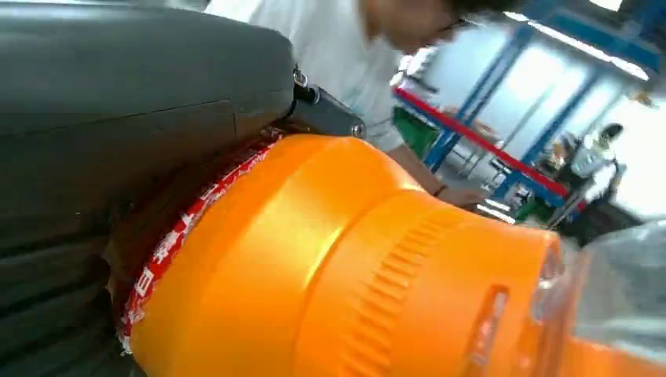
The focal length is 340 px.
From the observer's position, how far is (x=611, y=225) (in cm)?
150.2

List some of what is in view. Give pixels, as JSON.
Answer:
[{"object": "orange bottle", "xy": [338, 267]}]
